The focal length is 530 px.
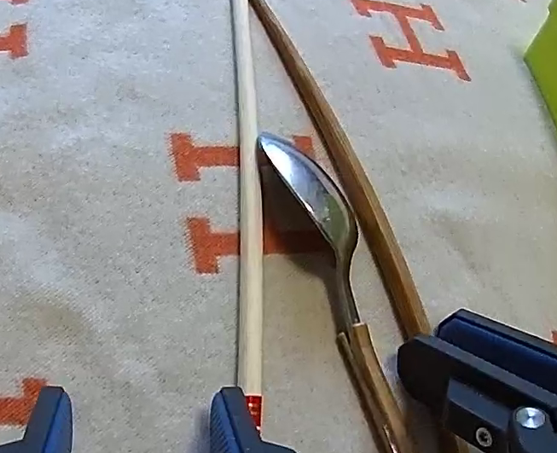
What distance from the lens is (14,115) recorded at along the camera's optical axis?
0.143m

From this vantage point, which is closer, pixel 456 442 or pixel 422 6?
pixel 456 442

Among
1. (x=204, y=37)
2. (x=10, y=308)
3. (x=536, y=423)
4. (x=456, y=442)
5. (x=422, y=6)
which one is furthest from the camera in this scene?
(x=422, y=6)

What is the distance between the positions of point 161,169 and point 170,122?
0.017 meters

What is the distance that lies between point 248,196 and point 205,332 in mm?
42

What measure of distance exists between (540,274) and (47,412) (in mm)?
172

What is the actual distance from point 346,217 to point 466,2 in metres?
0.160

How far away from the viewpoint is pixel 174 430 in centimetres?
12.2

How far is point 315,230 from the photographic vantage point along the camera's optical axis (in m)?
0.157

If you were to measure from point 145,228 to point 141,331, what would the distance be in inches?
1.15

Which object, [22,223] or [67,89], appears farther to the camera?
[67,89]

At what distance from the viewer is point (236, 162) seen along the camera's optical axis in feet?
0.520

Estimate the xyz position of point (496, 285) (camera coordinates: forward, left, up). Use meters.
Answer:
(0.171, -0.077, -0.018)

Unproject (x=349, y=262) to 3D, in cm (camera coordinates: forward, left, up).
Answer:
(15.0, -2.1, -1.0)

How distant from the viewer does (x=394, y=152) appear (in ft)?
0.588

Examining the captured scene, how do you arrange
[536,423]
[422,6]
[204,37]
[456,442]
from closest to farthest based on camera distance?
1. [536,423]
2. [456,442]
3. [204,37]
4. [422,6]

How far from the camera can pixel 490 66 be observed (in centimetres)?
22.1

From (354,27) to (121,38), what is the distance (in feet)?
0.305

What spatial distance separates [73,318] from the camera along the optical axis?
12.5 centimetres

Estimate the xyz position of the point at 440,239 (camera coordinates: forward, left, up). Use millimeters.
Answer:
(171, -55, -3)

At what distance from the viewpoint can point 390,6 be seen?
0.216 metres

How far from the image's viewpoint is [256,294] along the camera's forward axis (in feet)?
0.468

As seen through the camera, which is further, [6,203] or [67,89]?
[67,89]
